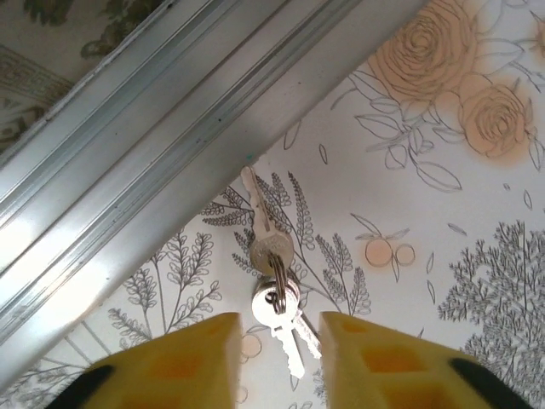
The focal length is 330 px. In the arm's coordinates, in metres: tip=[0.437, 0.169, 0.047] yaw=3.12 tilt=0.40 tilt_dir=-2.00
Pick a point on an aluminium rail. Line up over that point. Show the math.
Aluminium rail: at (128, 169)
Where the gripper would land: (269, 292)
Gap right in the picture ≈ -0.050 m
Gap up in the picture ≈ 0.046 m
Picture right, in the arm's axes = (cos(yaw), sin(yaw)) = (cos(3.12), sin(3.12)) = (-1.000, 0.022)
Picture up, in the arm's axes = (-sin(yaw), cos(yaw)) = (-0.022, -1.000)
Move = gap right × picture right + gap up × picture up = -0.050 × (-1.000, 0.022) + 0.046 × (-0.022, -1.000) = (0.049, -0.047) m
Goal = tip + move = (0.437, 0.169) + (0.049, -0.047) = (0.486, 0.122) m
Length of the move = √(0.049² + (-0.047)²) = 0.068 m
Lined up before the move (within 0.02 m)? 0.068 ≥ 0.02, so no
